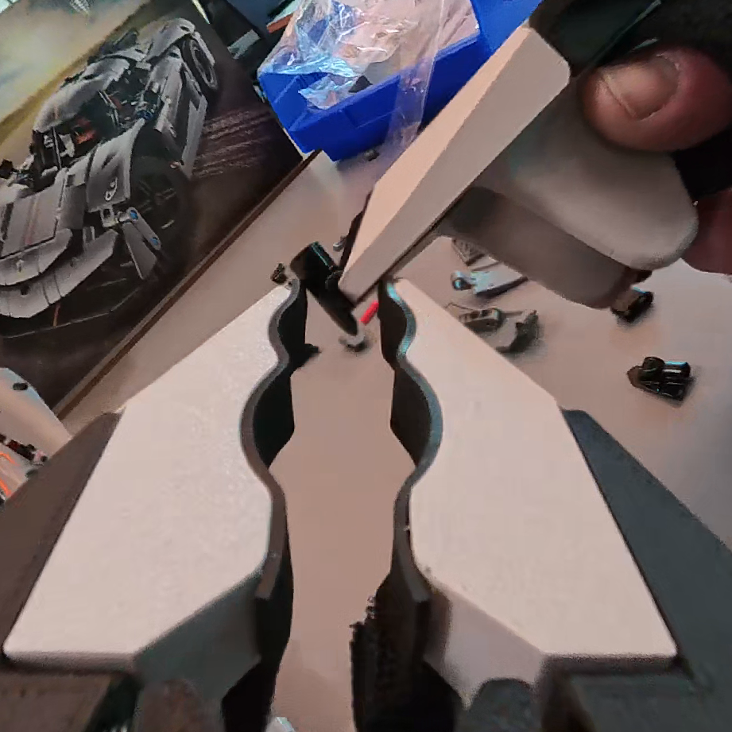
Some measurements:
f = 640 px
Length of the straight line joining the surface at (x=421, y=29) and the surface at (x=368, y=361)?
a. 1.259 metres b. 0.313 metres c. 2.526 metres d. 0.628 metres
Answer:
b. 0.313 metres
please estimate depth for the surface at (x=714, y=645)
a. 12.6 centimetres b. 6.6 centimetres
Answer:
b. 6.6 centimetres
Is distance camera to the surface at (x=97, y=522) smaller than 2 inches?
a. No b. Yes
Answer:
a. No
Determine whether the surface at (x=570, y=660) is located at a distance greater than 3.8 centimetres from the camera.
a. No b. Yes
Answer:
b. Yes
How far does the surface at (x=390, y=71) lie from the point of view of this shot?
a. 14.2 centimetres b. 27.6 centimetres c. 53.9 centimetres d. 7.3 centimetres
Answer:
c. 53.9 centimetres
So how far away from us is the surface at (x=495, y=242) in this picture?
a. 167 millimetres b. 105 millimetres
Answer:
a. 167 millimetres
